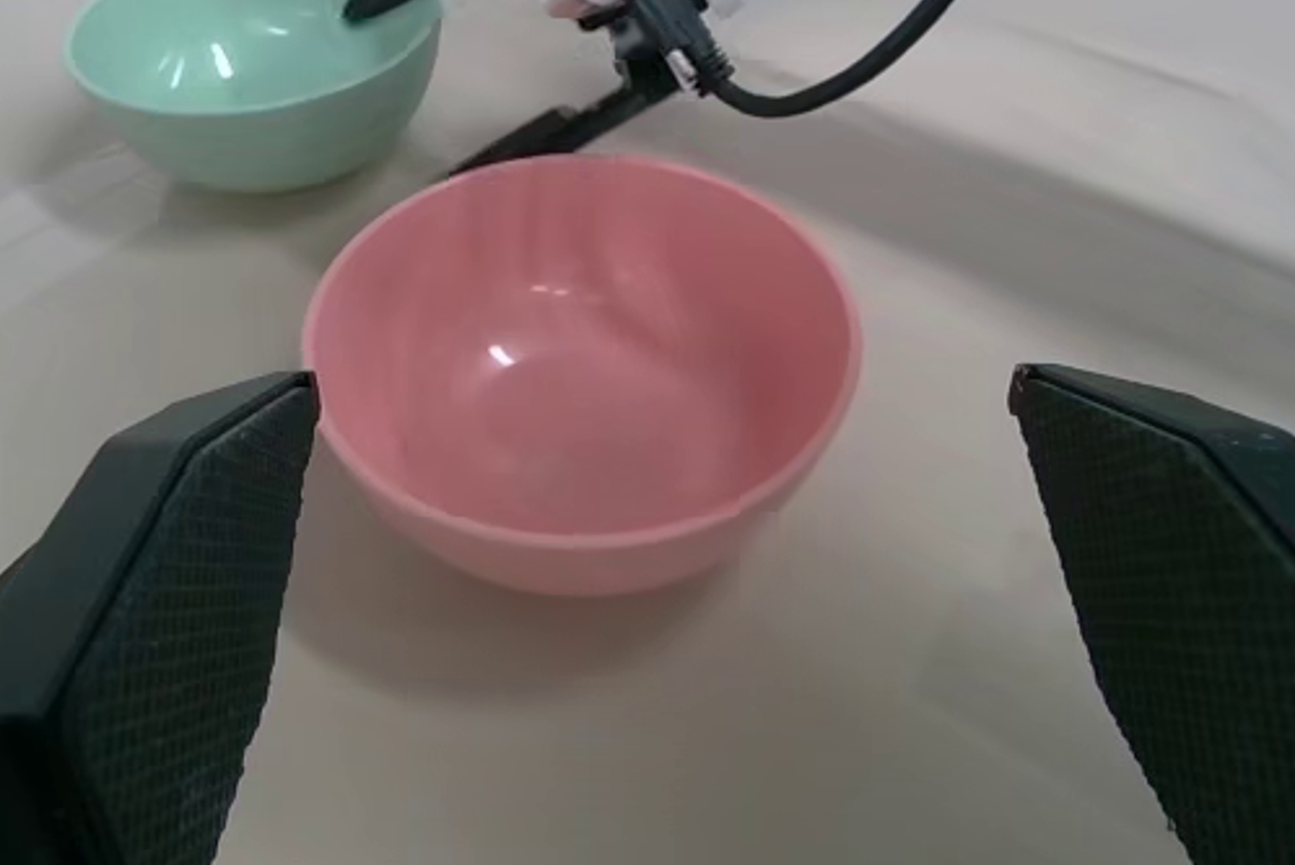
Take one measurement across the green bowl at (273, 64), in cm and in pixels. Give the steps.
True span ≈ 12.2 cm
Endpoints: (68, 64), (432, 64)
Span in the image = 432 − 68 = 364 px
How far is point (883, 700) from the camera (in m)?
0.224
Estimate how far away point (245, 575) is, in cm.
8.2
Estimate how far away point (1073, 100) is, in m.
0.401
